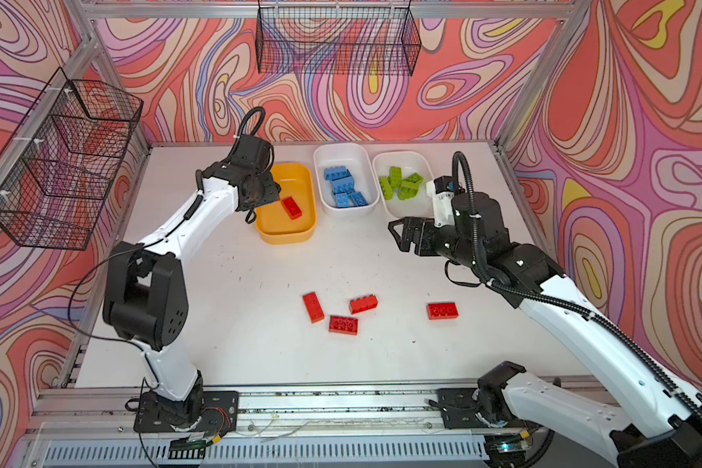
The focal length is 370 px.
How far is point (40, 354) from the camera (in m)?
0.775
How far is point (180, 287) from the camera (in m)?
0.491
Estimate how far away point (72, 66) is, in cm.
88.5
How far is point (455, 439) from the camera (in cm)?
72.0
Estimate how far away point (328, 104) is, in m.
1.183
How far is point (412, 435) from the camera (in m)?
0.729
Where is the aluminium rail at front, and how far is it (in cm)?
(280, 427), 73.7 cm
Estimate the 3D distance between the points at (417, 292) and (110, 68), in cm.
100.9
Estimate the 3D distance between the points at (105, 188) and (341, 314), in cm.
58.1
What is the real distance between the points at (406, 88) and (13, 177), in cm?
99.3
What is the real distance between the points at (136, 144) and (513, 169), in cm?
125.5
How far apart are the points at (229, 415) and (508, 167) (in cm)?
109.6
